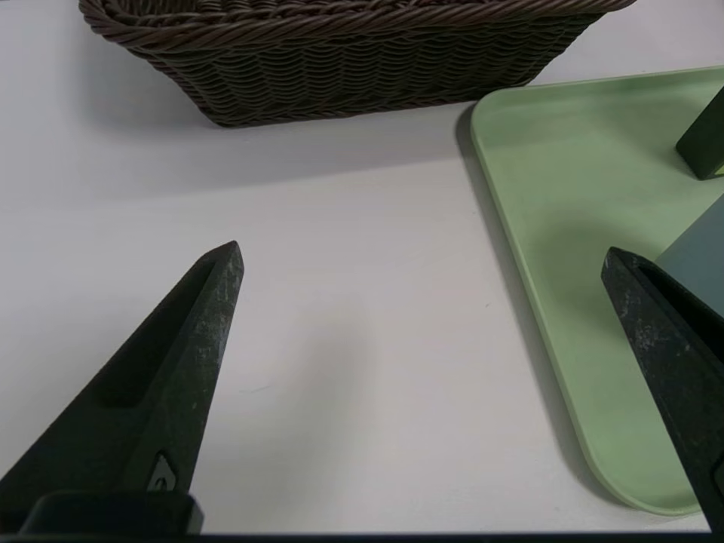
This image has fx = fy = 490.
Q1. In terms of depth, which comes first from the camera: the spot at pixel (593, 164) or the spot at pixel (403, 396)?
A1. spot at pixel (403, 396)

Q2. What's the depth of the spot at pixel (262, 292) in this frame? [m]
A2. 0.274

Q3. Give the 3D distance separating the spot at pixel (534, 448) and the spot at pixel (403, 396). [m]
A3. 0.069

